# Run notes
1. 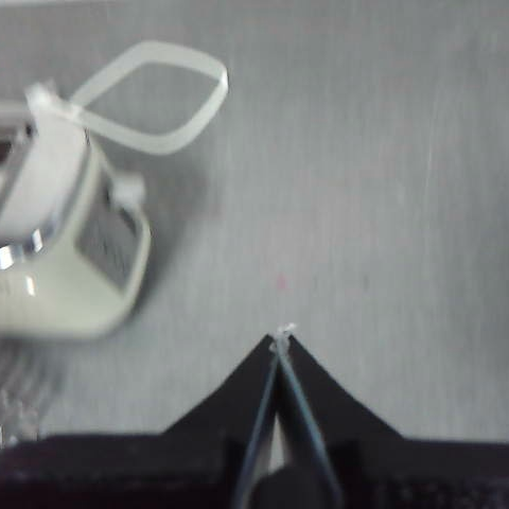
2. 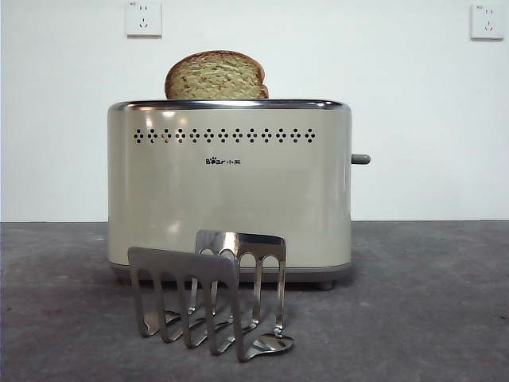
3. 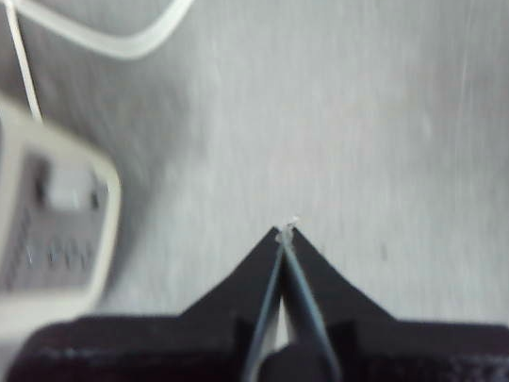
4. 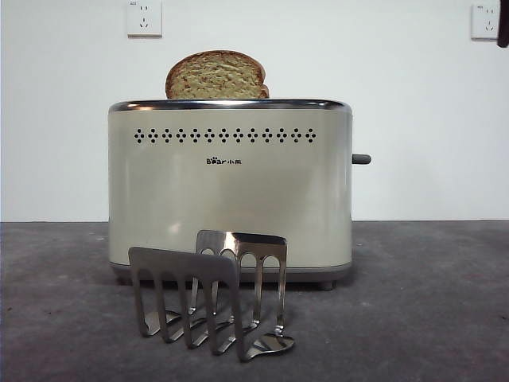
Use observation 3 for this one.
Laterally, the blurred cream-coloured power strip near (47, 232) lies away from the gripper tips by 154 millimeters to the left.
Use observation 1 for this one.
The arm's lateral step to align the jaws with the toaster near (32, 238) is 178 millimeters to the left.
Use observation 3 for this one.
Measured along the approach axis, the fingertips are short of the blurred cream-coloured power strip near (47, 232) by 121 millimeters.
